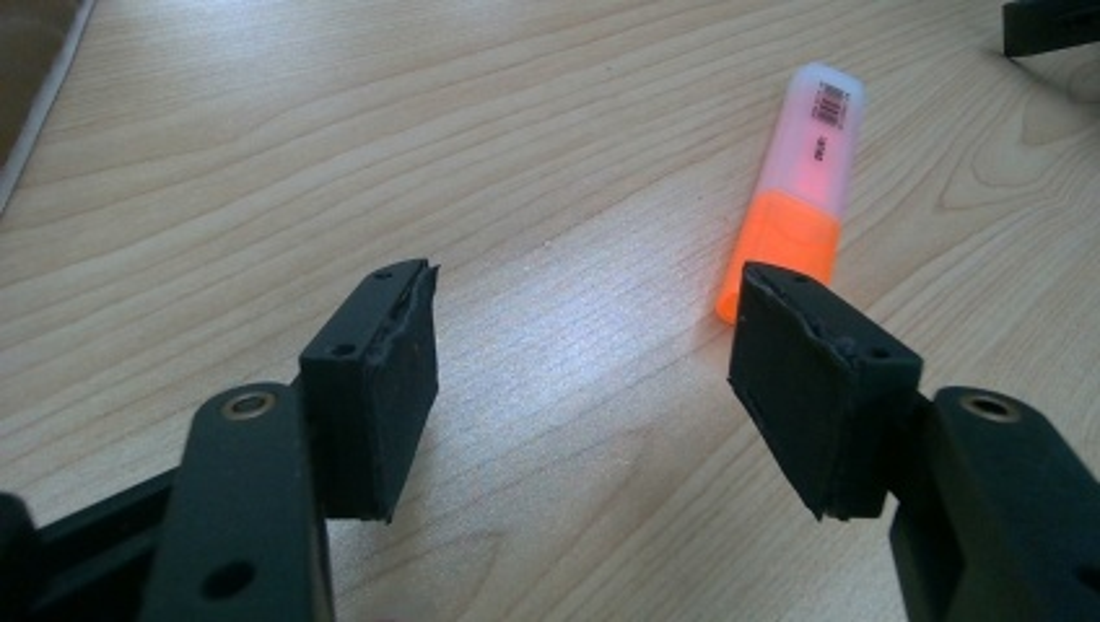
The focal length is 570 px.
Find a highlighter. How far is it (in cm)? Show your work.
Position in the image: (795, 182)
Edges: (755, 186), (838, 216)
Size in pixels = sqrt((838 - 755)^2 + (216 - 186)^2) = 88 px
Real size ≈ 2.4 cm
Distance = focal length * real size / size in pixels = 570 * 2.4 / 88 = 15.5 cm
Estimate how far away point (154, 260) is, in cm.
12.7
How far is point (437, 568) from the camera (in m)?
0.105
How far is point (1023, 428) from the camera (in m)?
0.065
